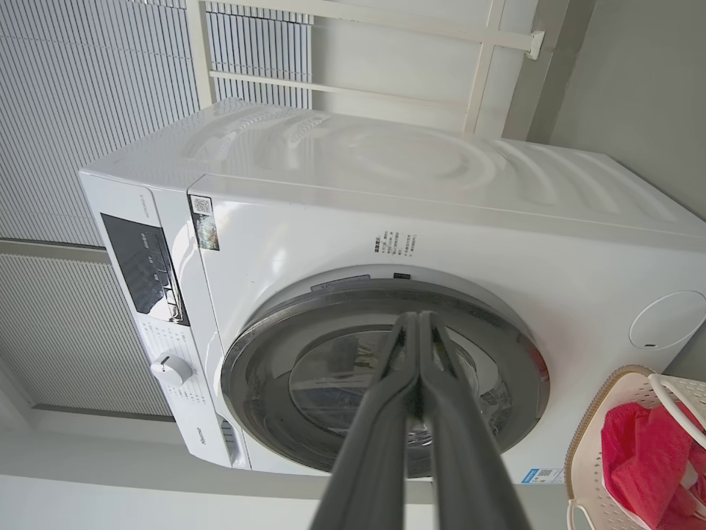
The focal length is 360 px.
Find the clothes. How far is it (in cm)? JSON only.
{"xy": [643, 464], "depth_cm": 43.2}
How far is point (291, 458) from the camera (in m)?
0.623
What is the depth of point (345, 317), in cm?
44.4
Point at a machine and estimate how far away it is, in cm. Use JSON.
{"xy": [452, 220], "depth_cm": 42.4}
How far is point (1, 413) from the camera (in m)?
1.702
